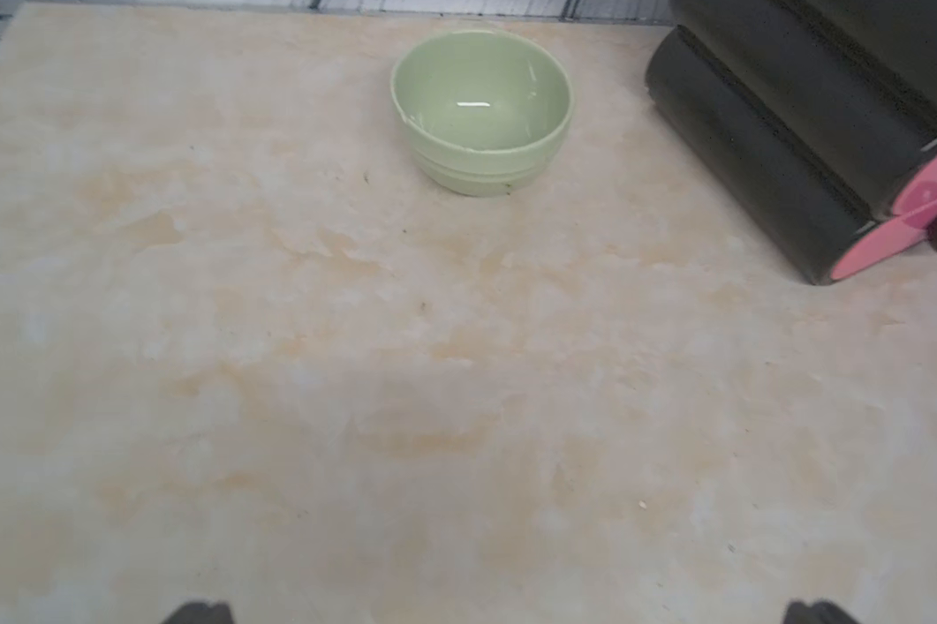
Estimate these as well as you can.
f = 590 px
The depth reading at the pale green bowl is 35.4 cm.
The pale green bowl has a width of 10.8 cm.
